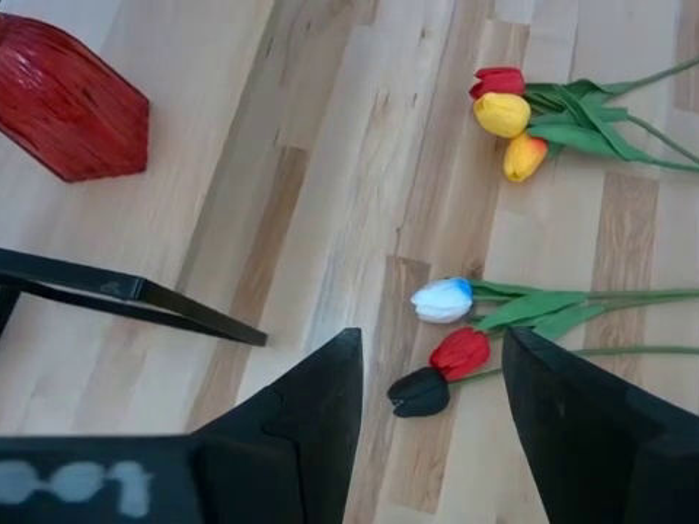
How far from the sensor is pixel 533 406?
0.278ft

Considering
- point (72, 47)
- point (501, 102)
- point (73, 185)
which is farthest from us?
point (501, 102)

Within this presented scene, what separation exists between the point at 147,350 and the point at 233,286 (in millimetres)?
89

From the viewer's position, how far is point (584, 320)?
36.2cm

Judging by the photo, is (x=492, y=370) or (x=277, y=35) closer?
(x=492, y=370)

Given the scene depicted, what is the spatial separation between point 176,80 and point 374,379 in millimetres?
254

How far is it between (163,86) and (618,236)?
36.0 cm

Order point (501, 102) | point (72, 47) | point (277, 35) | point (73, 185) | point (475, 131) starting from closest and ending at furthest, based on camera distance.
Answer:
point (72, 47) < point (73, 185) < point (501, 102) < point (475, 131) < point (277, 35)

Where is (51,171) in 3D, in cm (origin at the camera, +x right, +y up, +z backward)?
(-16.9, 5.2, -28.6)

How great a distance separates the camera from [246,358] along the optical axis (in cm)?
40.0

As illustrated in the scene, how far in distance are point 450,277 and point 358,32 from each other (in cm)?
27.1

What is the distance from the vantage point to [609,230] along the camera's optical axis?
38.0 cm

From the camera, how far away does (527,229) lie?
15.45 inches

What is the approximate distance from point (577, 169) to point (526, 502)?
0.911 feet

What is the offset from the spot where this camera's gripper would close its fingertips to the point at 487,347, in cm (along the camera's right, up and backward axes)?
(8.3, -4.4, -23.9)

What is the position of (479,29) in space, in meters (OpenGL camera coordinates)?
(0.130, 0.231, -0.458)

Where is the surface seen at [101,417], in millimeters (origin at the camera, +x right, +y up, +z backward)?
(-203, -128, -405)

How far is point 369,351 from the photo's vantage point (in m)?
0.39

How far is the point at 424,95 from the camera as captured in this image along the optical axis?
446mm

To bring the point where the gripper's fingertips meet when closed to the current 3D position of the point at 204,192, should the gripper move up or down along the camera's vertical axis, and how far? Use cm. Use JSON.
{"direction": "up", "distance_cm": 6.0}

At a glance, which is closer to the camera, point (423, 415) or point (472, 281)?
point (423, 415)

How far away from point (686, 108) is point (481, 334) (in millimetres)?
288

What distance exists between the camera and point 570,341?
36.0 cm

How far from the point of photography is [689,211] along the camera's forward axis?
37.3cm

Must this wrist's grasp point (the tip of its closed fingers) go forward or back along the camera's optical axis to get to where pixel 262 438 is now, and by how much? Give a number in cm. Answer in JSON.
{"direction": "back", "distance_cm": 4.8}

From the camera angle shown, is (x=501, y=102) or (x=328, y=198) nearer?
(x=501, y=102)

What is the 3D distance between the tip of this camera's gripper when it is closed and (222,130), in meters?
0.23
